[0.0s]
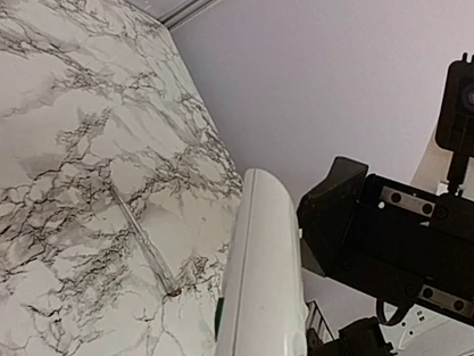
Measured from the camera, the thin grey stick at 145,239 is 39.3 centimetres away.
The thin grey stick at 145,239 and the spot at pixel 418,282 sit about 28.5 centimetres from each other.
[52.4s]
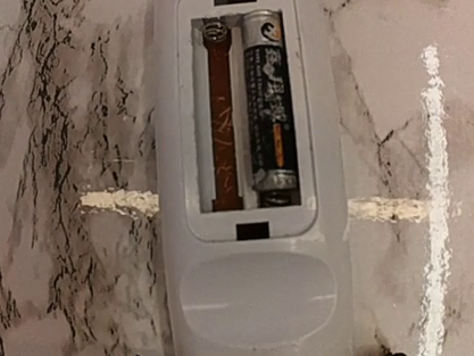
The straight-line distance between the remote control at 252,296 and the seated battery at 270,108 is 4.0 centimetres.
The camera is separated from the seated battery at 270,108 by 8.2 centimetres.
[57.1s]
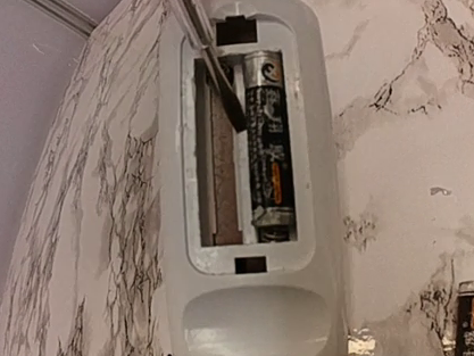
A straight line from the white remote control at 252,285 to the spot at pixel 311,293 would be 1.3 centimetres long.
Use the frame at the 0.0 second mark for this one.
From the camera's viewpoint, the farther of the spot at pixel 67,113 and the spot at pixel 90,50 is the spot at pixel 90,50.
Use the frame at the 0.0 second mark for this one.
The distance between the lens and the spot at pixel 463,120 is 17.8 centimetres.
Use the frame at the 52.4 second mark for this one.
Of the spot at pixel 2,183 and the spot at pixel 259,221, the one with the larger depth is the spot at pixel 2,183.
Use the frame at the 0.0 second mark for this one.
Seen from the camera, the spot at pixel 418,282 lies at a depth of 18.4 centimetres.
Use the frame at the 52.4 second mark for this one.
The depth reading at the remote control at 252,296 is 7.8 centimetres.
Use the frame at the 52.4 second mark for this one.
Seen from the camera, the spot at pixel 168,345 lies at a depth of 9.8 centimetres.
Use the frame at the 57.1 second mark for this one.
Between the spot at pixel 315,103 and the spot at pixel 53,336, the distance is 33.0 centimetres.
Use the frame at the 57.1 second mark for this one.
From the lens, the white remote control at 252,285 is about 8.1 centimetres away.
